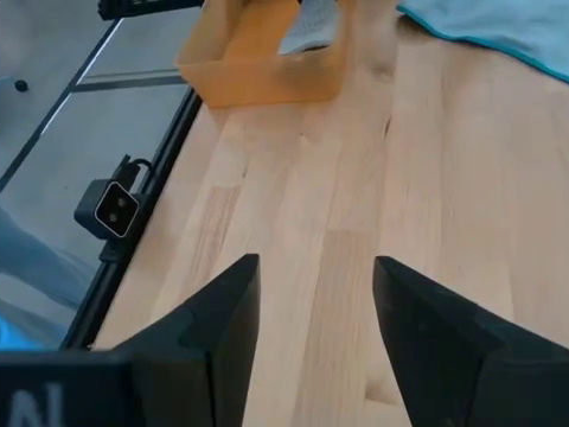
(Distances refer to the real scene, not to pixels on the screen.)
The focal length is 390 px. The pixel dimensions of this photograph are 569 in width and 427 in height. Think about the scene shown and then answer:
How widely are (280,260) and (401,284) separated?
0.246 metres

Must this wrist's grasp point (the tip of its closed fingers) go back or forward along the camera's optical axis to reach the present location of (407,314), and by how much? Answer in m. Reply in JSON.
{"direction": "back", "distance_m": 0.027}

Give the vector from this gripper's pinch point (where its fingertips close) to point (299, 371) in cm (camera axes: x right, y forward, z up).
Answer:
(-0.1, 16.2, -9.3)

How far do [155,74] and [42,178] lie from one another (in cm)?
77.3

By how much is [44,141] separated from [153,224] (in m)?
1.939

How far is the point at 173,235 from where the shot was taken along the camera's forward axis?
0.375m

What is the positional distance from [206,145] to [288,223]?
155 mm

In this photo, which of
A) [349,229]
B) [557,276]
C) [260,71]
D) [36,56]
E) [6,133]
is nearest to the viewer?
[557,276]

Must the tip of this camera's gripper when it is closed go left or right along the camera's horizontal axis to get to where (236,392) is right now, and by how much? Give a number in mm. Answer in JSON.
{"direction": "left", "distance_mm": 21}

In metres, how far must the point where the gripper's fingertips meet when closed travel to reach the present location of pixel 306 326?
0.192

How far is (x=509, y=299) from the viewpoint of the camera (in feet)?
0.864

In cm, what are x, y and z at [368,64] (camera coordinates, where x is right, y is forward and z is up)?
(9.8, 44.9, 17.4)

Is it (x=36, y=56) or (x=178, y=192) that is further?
(x=36, y=56)

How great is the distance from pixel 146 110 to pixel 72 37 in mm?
1221

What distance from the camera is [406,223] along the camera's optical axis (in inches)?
12.49

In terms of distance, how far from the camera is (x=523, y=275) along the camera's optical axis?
270mm

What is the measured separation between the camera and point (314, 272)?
1.028 ft

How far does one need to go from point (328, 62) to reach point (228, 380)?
0.364 metres

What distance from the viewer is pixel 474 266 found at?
0.928 feet

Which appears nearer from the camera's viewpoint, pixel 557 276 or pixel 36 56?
pixel 557 276

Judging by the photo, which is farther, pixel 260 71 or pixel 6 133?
pixel 6 133

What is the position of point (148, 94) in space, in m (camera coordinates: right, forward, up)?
(-0.691, 1.956, 0.607)

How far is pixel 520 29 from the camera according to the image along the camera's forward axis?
399 mm

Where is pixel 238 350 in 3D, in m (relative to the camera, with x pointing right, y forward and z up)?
(-0.009, 0.078, -0.028)

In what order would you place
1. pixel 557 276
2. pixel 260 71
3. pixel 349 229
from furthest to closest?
1. pixel 260 71
2. pixel 349 229
3. pixel 557 276

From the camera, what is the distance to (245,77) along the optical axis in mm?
416

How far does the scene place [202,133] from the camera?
0.453 m
